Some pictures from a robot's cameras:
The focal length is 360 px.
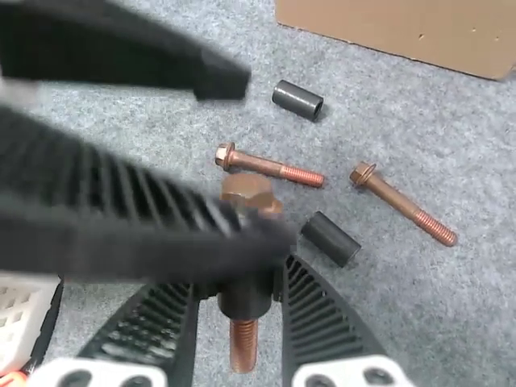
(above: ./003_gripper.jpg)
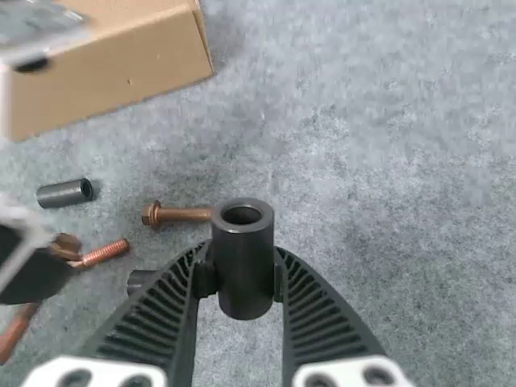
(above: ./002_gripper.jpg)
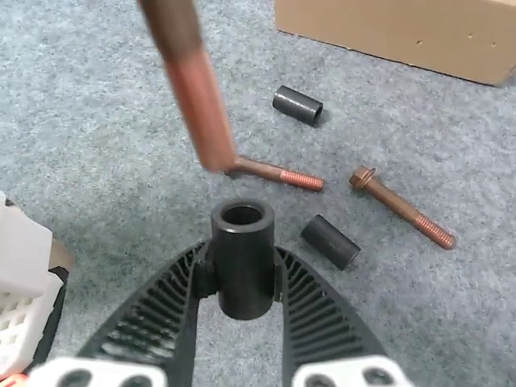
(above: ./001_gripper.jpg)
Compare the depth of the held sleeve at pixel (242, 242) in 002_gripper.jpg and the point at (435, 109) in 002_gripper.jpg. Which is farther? the point at (435, 109) in 002_gripper.jpg
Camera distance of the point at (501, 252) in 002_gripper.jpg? about 0.228 metres
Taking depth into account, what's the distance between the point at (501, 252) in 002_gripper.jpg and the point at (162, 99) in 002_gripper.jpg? about 0.279 metres
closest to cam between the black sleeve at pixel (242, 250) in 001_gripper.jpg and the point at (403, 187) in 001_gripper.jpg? the black sleeve at pixel (242, 250) in 001_gripper.jpg
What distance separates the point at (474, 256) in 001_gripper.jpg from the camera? about 0.229 metres
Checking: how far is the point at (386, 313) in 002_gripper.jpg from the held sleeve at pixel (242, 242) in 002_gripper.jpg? about 0.149 metres
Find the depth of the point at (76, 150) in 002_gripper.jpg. about 0.302 metres
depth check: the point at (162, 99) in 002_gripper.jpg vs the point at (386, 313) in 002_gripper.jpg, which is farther the point at (162, 99) in 002_gripper.jpg
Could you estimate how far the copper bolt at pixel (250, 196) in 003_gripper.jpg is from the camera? about 0.093 metres
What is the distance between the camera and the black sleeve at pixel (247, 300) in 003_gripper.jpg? about 0.117 metres
